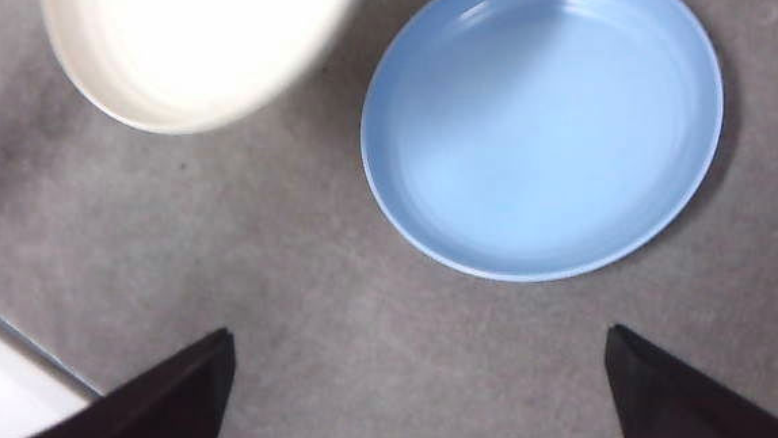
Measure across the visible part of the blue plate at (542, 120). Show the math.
True span: about 19.7 cm
Edge pixels: (363, 117), (721, 117)
Span in the image = 721 - 363 = 358 px
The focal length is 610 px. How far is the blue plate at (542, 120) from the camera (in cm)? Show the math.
Depth = focal length * true span / span in the image = 610 * 19.7 / 358 = 33.6 cm
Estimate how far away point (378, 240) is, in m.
0.369
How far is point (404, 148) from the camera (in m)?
0.376
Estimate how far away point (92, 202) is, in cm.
44.8
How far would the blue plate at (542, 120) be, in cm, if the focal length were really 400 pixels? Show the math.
Depth = focal length * true span / span in the image = 400 * 19.7 / 358 = 22.0 cm
